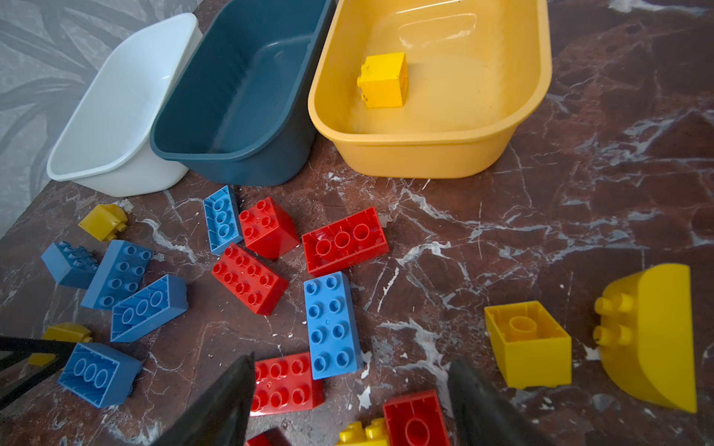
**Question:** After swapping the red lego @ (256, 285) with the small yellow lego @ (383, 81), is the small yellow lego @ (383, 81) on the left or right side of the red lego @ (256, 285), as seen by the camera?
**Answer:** left

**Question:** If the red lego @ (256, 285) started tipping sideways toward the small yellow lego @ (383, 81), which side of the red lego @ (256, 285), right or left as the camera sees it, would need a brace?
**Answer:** right

